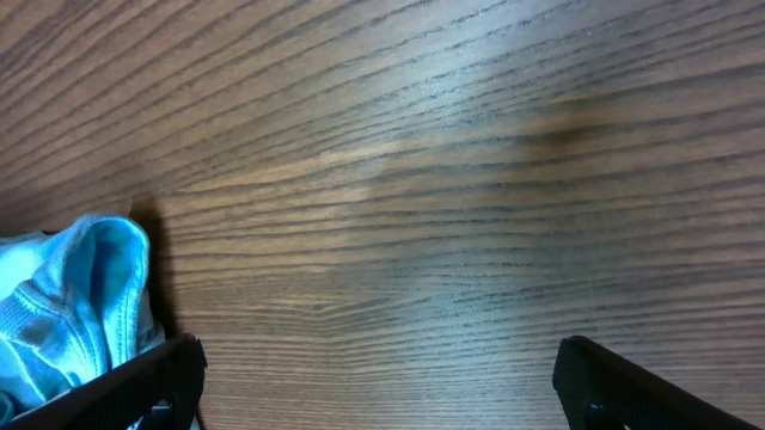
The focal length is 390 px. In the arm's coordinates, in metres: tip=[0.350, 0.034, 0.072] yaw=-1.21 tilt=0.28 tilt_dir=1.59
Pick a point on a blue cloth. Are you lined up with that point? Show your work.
Blue cloth: at (78, 326)
Going straight down, the gripper lands at: (429, 235)
Offset right in the image ≈ -0.163 m
Offset up in the image ≈ -0.051 m
Image right, in the arm's axes = (cos(yaw), sin(yaw)) = (cos(-1.21), sin(-1.21)) = (0.353, -0.936)
Image up, in the arm's axes = (-sin(yaw), cos(yaw)) = (0.936, 0.353)
Move = offset right × image right + offset up × image up = -0.163 × (0.353, -0.936) + (-0.051) × (0.936, 0.353) = (-0.105, 0.135) m
Target = tip + move = (0.350, 0.034) + (-0.105, 0.135) = (0.245, 0.169) m
Length of the move = √((-0.105)² + 0.135²) = 0.171 m
Lined up (within 0.02 m)? 0.171 ≥ 0.02, so no
